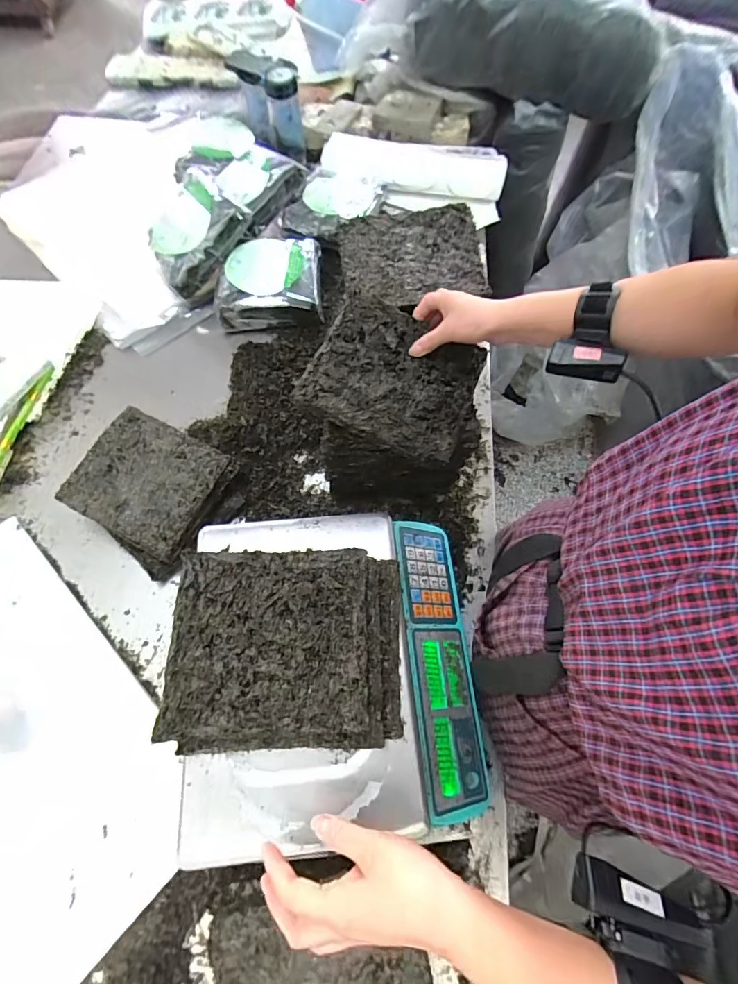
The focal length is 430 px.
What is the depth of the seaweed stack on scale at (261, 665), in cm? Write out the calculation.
Opposite edges: (166, 658), (398, 658)
Real size ~ 24.0 cm
Apparent size = 398 - 166 = 232 px
Distance = focal length * real size / apparent size = 430 * 24.0 / 232 = 44.5 cm
